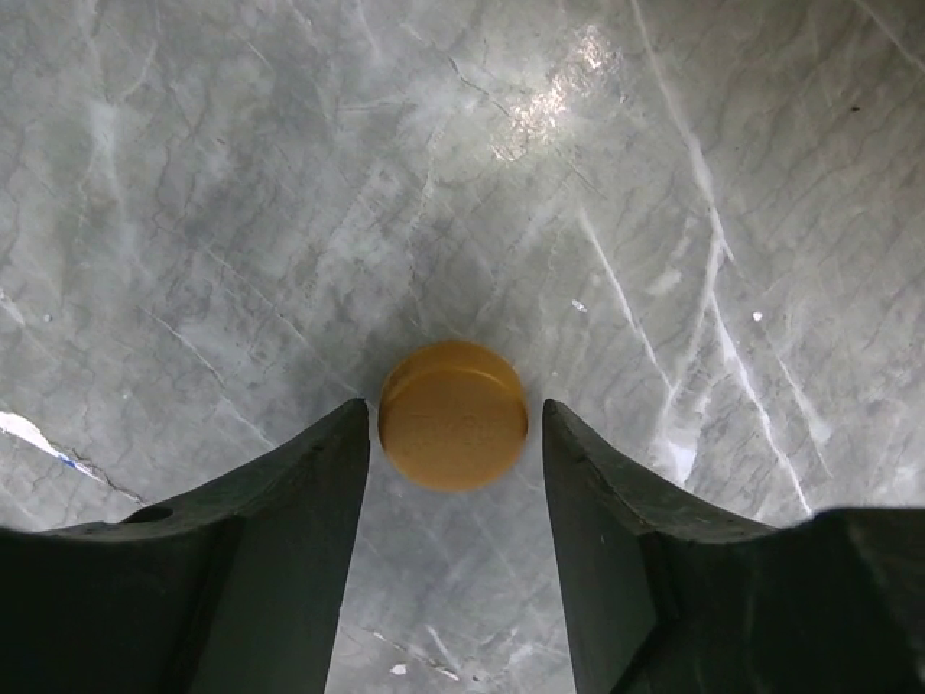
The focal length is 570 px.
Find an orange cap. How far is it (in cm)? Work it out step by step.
Location: (451, 414)
Endpoints: (453, 340), (453, 490)
Apparent size = 490 - 340 = 150 px
Physical size ~ 4.1 cm
Depth = focal length * physical size / apparent size = 570 * 4.1 / 150 = 15.6 cm
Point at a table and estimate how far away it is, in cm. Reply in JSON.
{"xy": [218, 174], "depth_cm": 12.9}
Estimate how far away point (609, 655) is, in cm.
7.4
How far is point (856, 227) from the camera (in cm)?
14.6
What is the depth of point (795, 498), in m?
0.18
